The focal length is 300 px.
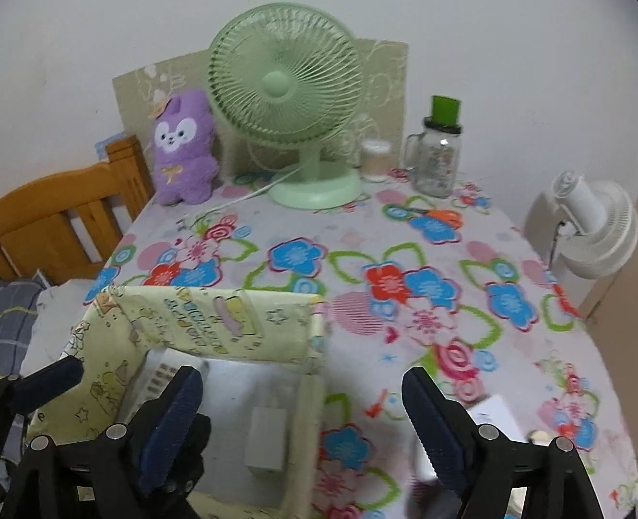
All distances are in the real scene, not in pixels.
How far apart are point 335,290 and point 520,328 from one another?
231mm

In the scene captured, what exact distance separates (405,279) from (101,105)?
0.685 metres

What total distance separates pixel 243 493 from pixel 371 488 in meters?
0.099

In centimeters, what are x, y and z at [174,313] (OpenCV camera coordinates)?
(-11.6, 4.1, 21.5)

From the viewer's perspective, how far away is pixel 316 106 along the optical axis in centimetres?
34.2

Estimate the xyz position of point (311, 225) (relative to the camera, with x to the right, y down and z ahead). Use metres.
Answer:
(-0.011, -0.050, 0.442)

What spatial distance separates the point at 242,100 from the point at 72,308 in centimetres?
46.3

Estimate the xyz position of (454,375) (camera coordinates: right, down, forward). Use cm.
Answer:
(13.2, 10.7, 24.7)

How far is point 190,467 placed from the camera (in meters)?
0.079

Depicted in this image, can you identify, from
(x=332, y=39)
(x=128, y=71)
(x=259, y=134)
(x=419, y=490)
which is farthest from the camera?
(x=128, y=71)

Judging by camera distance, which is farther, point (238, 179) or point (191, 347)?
point (238, 179)

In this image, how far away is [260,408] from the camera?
0.610 ft

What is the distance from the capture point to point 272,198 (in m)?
0.507

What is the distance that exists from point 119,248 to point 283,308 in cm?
38.7

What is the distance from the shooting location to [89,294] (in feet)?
1.117

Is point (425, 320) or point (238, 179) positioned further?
point (238, 179)

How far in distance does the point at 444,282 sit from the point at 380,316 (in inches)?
4.15

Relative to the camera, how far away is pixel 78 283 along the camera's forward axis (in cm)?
45.0

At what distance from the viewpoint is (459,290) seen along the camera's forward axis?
0.334 meters

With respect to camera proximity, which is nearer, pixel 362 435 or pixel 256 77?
pixel 362 435

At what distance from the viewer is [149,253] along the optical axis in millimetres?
405

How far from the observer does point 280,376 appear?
0.244m

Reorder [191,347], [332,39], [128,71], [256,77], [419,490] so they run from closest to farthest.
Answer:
[419,490] → [191,347] → [332,39] → [256,77] → [128,71]
